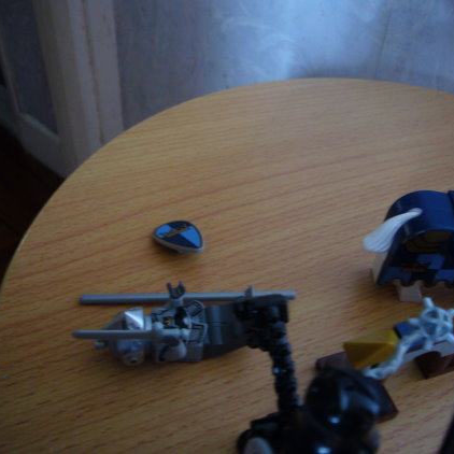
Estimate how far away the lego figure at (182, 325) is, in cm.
15.1
